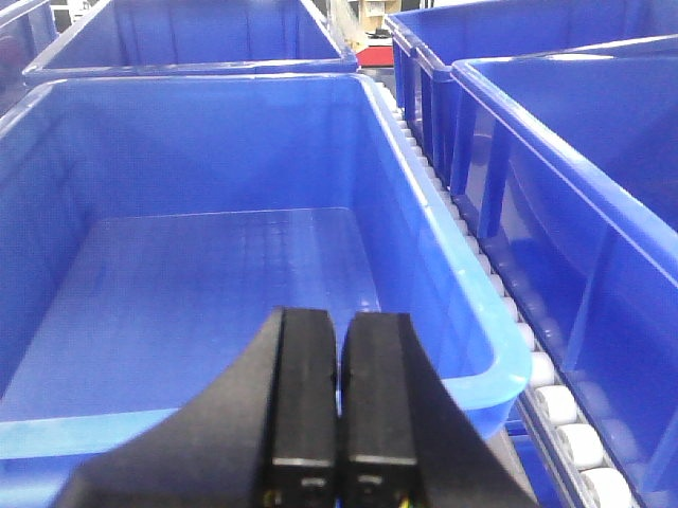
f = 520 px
depth to the surface at (426,188) - 0.335 meters
distance from the surface at (497,18) to the empty blue crate at (212,275) - 0.602 meters
depth of the surface at (193,213) - 0.591 meters
camera-to-empty blue crate at (212,275) distance - 0.503 meters
the surface at (178,382) camera range - 0.393 meters
lens-to-surface at (349,240) distance - 0.549 meters
